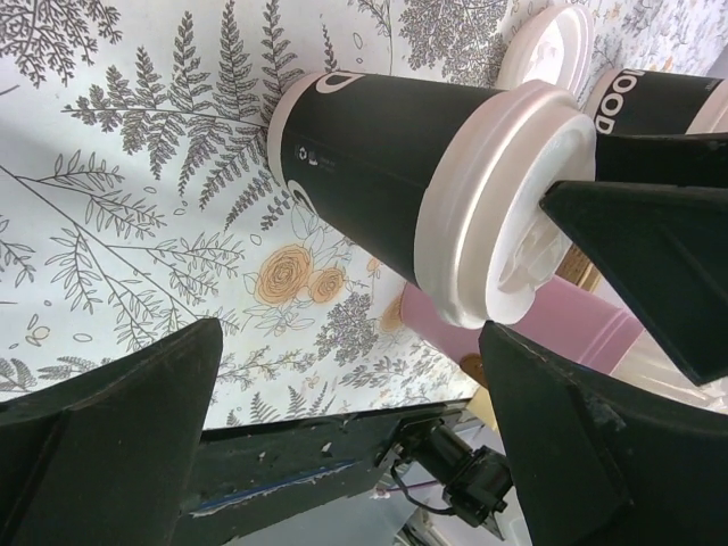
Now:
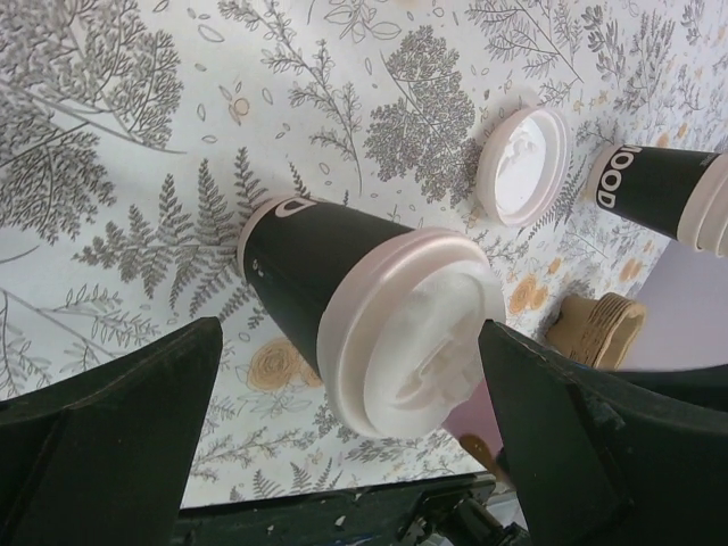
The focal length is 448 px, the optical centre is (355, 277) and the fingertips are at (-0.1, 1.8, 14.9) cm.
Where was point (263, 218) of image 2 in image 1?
[305, 92]
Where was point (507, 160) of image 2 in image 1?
[531, 64]
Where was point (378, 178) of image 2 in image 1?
[408, 64]
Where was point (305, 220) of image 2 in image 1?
[362, 93]
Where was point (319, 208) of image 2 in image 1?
[371, 80]
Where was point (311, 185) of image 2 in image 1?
[341, 60]
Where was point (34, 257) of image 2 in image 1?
[13, 101]
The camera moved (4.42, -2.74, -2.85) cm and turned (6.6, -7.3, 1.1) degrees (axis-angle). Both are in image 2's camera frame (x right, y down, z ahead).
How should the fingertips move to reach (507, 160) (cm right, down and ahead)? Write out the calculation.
In image 1: (531, 64)
Lens distortion: small
With the camera's turn undone = (531, 64) rotated by (-6.6, 7.3, -1.1) degrees = (586, 110)
Parallax in x = 586 − 507 = 79 px
Pixels from centre = 586 − 355 = 231 px
Depth = (focal length × move right − pixels from centre × move ahead) / parallax = (448 × 4.42 − 231 × (-2.85)) / 79 = (1980.16 − (-658.35)) / 79 = 2638.51 / 79 = 33.4 cm
Right of the camera ≈ 11.5 cm
Down from the camera ≈ -8.7 cm
From the fingertips = (right, down, depth) − fingertips = (11.5, -8.7, 33.4) − (-0.1, 1.8, 14.9) = (11.6, -10.5, 18.5) cm
Between the fingers? no
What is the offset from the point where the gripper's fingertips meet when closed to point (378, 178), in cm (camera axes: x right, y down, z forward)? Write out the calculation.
In image 1: (408, 64)
Lens distortion: small
With the camera's turn undone = (408, 64) rotated by (-6.6, 7.3, -1.1) degrees = (460, 119)
Parallax in x = 460 − 378 = 82 px
Pixels from centre = 460 − 355 = 105 px
Depth = (focal length × move right − pixels from centre × move ahead) / parallax = (448 × 4.42 − 105 × (-2.85)) / 82 = (1980.16 − (-299.25)) / 82 = 2279.41 / 82 = 27.8 cm
Right of the camera = (x − centre x) × depth / focal length = (378 − 355) × 27.8 / 448 = 1.4 cm
Down from the camera = (y − centre y) × depth / focal length = (178 − 277) × 27.8 / 448 = -6.1 cm
From the fingertips = (right, down, depth) − fingertips = (1.4, -6.1, 27.8) − (-0.1, 1.8, 14.9) = (1.5, -7.9, 12.9) cm
Between the fingers? no
